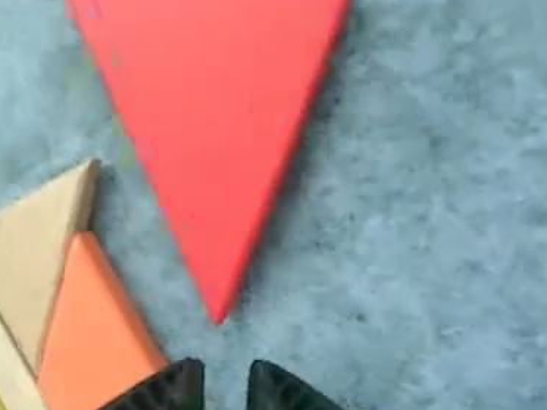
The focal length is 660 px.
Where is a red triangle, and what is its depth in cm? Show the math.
Position in the image: (202, 65)
Edges: (118, 114), (348, 9)
Apparent span = sqrt((348 - 118)**2 + (114 - 9)**2) = 253 px
Real span ~ 4.7 cm
Distance from the camera = focal length * real span / apparent span = 660 * 4.7 / 253 = 12.3 cm
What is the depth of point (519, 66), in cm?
12.1
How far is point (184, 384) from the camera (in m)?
0.112
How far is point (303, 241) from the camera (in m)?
0.135
